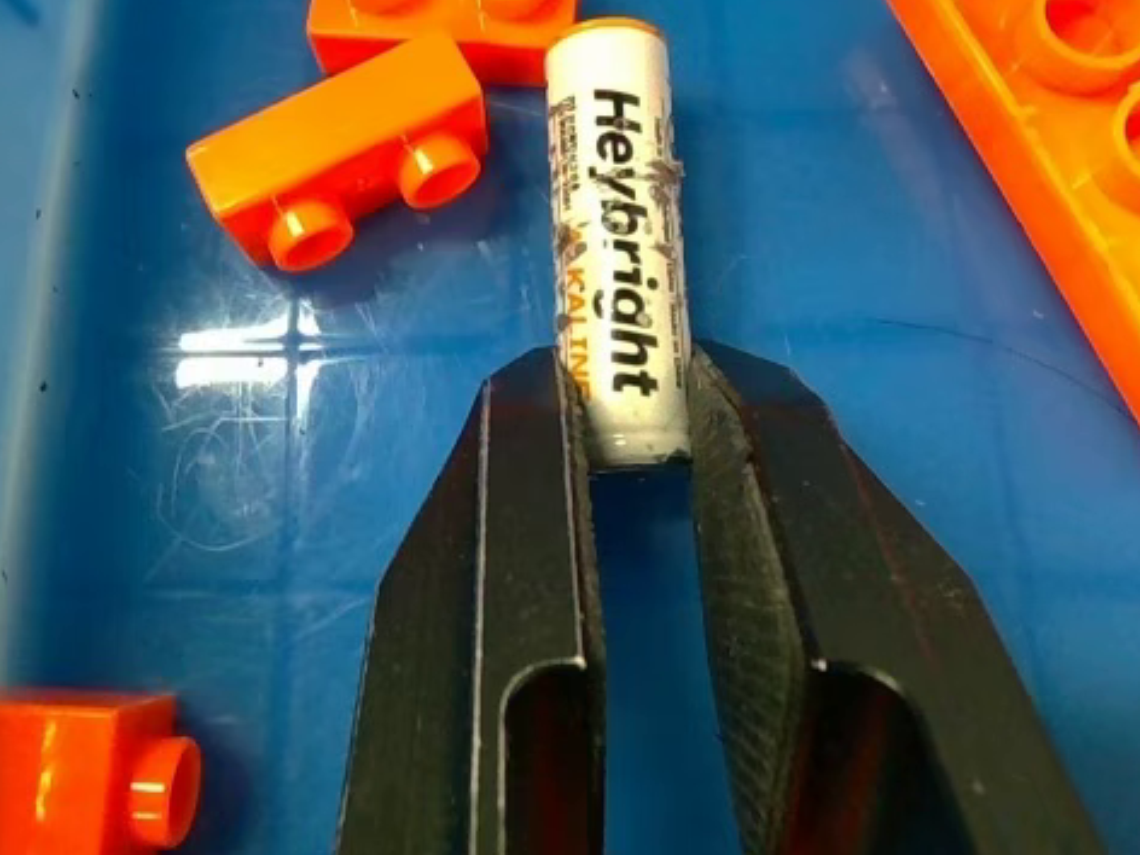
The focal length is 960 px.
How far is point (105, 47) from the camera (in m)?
0.131
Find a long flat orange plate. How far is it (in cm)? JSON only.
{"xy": [1117, 129], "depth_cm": 10.2}
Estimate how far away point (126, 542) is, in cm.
11.0
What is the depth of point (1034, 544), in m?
0.104
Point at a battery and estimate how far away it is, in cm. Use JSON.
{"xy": [617, 242], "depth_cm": 10.0}
